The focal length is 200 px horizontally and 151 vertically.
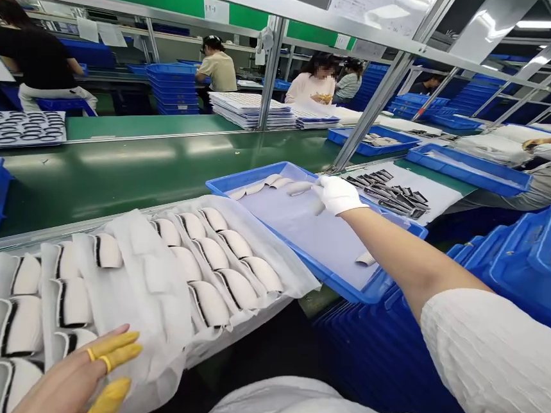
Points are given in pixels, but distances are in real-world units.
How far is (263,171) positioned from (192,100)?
2.153 m

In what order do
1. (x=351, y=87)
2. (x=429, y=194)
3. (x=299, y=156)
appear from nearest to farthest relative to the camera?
(x=429, y=194) < (x=299, y=156) < (x=351, y=87)

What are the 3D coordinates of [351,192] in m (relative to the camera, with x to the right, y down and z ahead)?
(0.172, -0.043, 0.464)

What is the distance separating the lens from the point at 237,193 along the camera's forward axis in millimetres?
638

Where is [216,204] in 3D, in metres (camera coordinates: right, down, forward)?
(-0.154, -0.008, 0.514)

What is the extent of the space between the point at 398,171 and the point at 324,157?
983mm

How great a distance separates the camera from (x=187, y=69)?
70.99 inches

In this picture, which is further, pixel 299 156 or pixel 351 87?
pixel 351 87

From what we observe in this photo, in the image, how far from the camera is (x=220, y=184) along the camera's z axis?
59.7 centimetres

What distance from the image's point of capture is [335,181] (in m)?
0.469

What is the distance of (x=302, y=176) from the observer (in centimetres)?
74.4

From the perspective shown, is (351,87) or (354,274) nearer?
(354,274)

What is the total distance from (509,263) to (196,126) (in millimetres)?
1741

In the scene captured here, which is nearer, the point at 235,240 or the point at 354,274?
the point at 235,240

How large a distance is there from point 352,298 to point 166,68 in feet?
8.747

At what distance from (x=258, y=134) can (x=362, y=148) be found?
0.624 m

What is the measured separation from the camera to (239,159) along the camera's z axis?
1.445 metres

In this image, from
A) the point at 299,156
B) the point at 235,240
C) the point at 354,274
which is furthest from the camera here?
the point at 299,156

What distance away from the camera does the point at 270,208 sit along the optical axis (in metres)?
0.640

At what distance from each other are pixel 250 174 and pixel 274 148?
902mm

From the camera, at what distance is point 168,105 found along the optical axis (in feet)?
6.871

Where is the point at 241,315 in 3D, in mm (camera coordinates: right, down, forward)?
(-52, 222, 306)

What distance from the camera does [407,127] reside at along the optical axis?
5.948 feet
